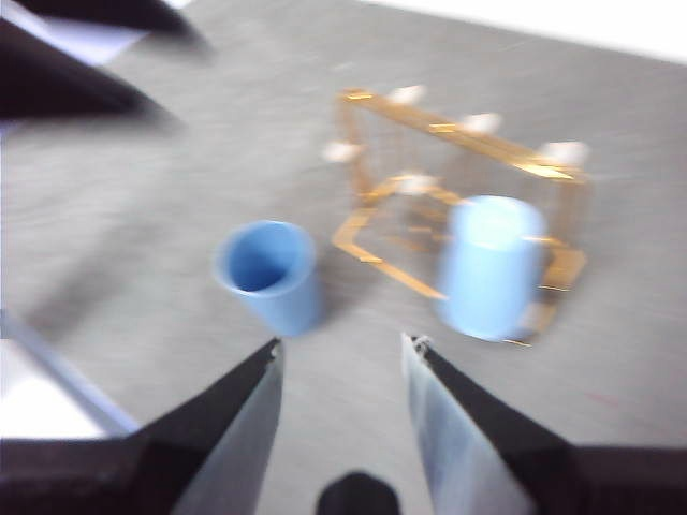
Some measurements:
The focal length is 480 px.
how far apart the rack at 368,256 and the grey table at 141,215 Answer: 31.2 centimeters
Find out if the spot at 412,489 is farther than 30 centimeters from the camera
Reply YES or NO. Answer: YES
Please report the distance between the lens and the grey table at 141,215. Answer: 63.3 centimeters
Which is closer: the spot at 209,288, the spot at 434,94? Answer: the spot at 209,288
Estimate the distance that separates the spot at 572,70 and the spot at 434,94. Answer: 19.1 centimeters
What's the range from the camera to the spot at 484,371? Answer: 44.8 centimeters
